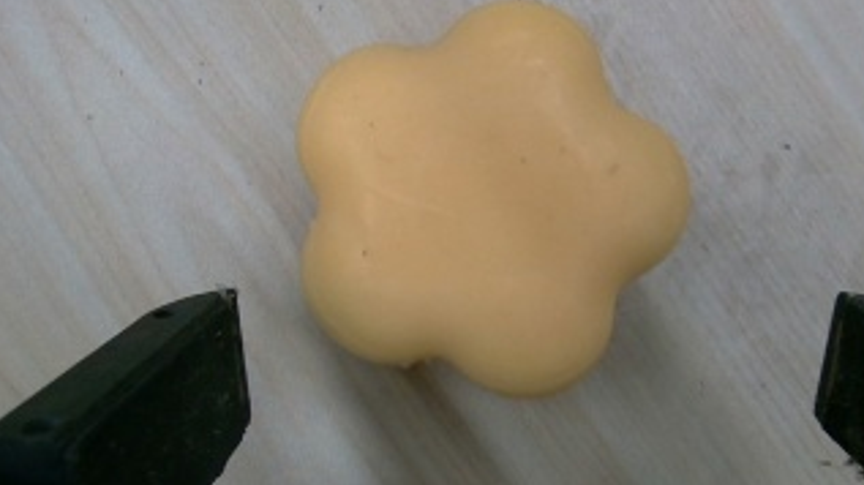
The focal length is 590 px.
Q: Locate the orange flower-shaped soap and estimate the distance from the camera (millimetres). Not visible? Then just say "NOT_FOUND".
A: 494,197, 89 mm
